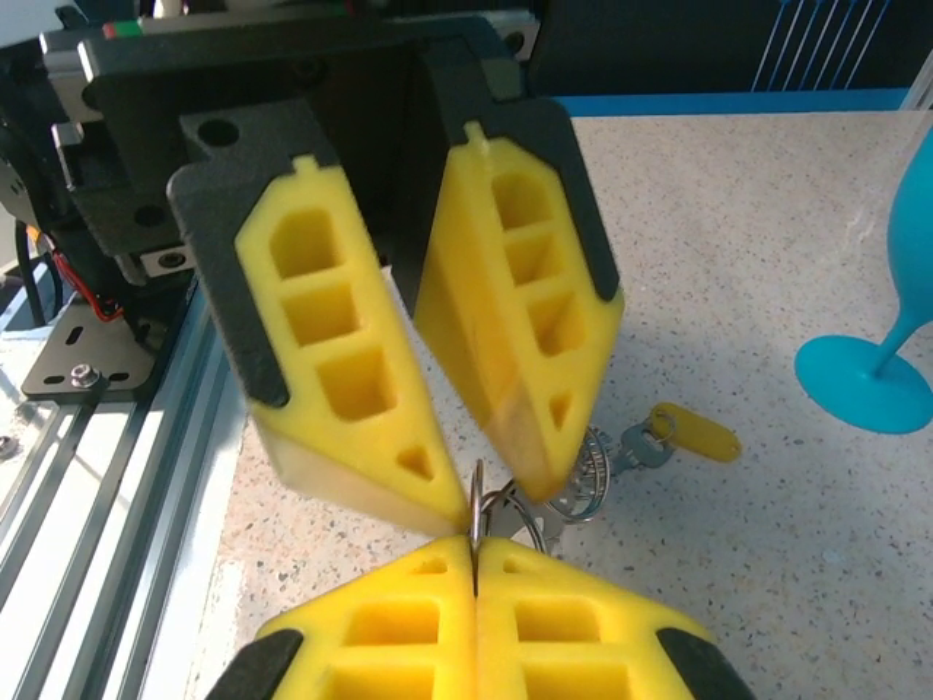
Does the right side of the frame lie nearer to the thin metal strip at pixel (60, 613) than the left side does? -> no
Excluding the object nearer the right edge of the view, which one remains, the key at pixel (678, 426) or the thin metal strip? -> the thin metal strip
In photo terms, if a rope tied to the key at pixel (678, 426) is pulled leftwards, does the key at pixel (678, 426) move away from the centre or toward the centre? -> toward the centre
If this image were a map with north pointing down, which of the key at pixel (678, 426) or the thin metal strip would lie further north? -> the thin metal strip
